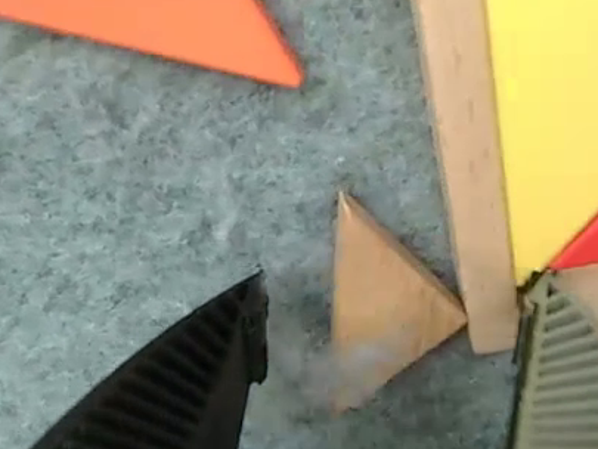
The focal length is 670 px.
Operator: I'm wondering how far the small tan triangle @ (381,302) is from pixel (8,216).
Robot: roughly 2.6 inches
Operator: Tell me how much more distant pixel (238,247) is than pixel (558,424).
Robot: roughly 1.4 inches
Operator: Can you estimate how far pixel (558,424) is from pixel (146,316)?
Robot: roughly 3.0 inches
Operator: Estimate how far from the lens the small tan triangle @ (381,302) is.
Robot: roughly 4.6 inches
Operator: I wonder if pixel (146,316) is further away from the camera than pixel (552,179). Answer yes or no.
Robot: yes
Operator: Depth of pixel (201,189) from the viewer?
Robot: roughly 4.5 inches
